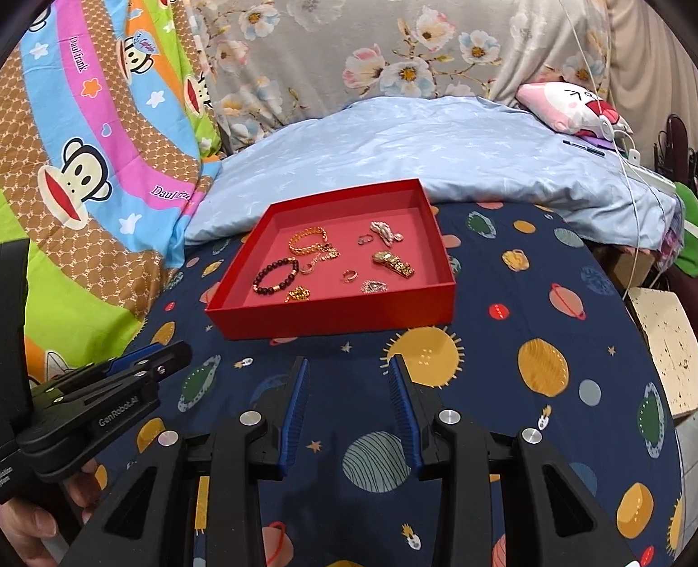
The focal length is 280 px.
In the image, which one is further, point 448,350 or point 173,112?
point 173,112

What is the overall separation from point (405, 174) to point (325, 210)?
0.153m

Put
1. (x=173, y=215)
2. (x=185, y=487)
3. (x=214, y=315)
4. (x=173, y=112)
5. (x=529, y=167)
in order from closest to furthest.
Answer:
1. (x=185, y=487)
2. (x=214, y=315)
3. (x=529, y=167)
4. (x=173, y=215)
5. (x=173, y=112)

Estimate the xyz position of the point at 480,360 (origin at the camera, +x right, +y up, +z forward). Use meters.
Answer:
(0.109, -0.062, 0.207)

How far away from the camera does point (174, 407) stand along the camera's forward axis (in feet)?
0.755

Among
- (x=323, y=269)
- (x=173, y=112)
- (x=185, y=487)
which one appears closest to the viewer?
(x=185, y=487)

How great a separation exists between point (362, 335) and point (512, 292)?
16.1 cm

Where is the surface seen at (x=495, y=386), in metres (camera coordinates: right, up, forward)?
(0.114, -0.079, 0.186)

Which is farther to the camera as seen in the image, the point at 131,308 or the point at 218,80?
the point at 218,80

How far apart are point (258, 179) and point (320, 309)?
18.79 inches

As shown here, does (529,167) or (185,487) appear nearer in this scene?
(185,487)

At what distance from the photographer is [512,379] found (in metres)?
0.186

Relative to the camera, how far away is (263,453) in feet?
0.212

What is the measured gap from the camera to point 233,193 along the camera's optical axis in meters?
0.564

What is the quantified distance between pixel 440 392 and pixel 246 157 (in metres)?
0.931

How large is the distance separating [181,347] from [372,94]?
3.777 feet

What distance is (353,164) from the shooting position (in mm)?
532

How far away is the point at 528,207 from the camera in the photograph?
371 mm

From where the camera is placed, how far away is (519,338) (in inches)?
8.34

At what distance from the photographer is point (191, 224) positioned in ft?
1.649

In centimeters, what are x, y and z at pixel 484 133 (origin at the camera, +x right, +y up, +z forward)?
(37.1, 41.9, 62.6)

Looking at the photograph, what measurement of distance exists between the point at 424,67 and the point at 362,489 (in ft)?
4.031

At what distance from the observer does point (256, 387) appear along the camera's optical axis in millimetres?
235
